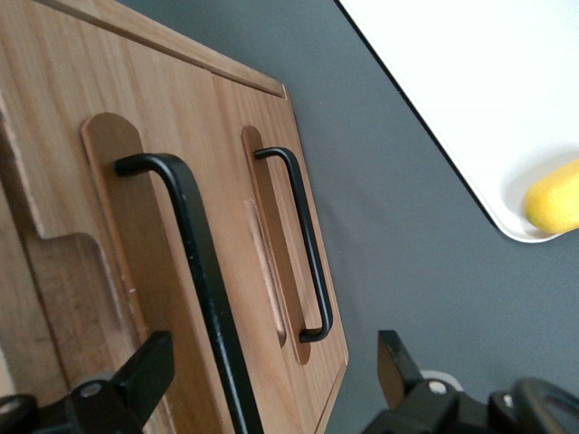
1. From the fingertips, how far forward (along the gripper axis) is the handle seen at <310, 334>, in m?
That'd be 0.139 m.
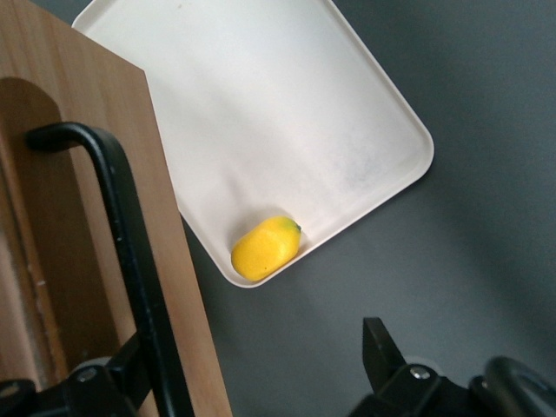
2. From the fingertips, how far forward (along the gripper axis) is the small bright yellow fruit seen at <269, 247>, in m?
That'd be 0.181 m.
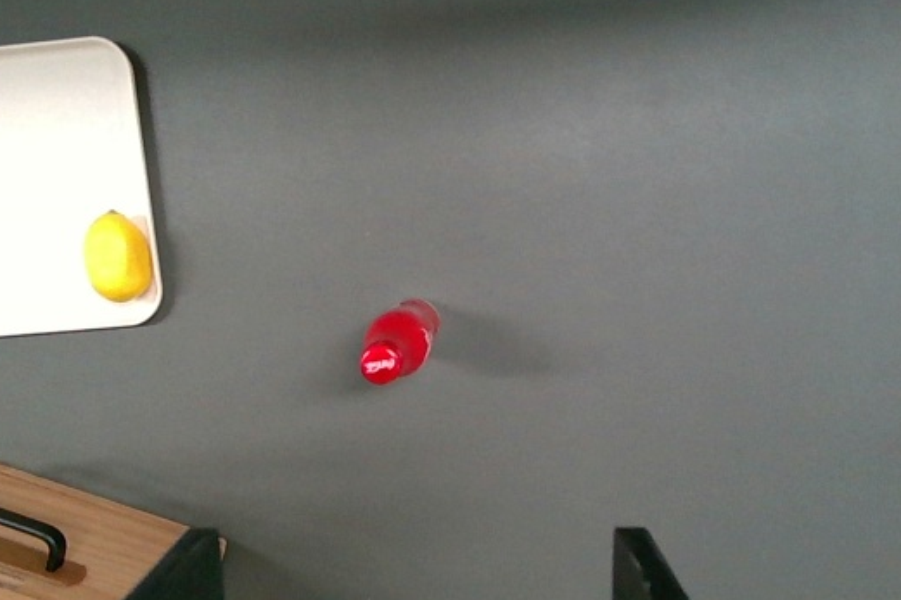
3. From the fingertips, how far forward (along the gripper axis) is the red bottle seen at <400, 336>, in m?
That'd be 0.333 m.
